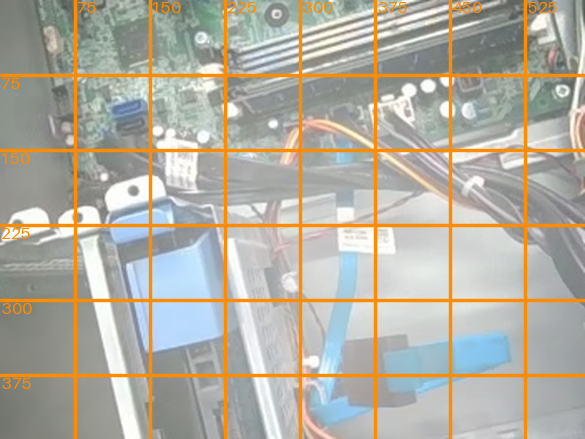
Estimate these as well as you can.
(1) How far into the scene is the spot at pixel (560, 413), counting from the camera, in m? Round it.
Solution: 0.32 m
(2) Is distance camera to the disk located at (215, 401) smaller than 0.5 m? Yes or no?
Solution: yes
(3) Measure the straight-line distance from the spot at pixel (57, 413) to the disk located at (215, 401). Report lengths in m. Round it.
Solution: 0.11 m
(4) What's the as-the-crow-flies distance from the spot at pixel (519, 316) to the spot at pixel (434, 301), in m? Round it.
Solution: 0.04 m
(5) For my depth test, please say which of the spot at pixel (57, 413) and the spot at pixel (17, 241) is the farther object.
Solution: the spot at pixel (57, 413)
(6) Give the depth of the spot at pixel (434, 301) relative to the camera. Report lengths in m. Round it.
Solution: 0.33 m
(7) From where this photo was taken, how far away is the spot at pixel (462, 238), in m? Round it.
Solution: 0.33 m
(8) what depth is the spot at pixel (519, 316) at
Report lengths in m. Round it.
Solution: 0.32 m
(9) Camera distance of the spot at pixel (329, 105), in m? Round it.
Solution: 0.32 m
